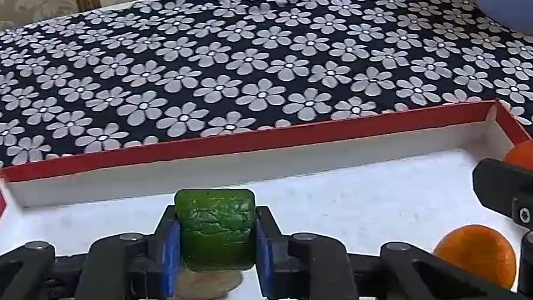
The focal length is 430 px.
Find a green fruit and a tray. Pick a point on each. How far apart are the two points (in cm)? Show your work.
Green fruit: pixel (216, 219), depth ~ 13.7 cm
Tray: pixel (372, 180), depth ~ 24.1 cm
Offset across the image ~ 9.2 cm
Depth offset = 24.1 - 13.7 = 10.4 cm
Distance = sqrt(offset across the image**2 + depth offset**2) = sqrt(9.2**2 + 10.4**2) = 13.9 cm
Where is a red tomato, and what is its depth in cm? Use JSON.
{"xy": [531, 155], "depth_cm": 13.1}
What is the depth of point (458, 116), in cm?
23.8
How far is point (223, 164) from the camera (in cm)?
24.6
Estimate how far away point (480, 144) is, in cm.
24.4
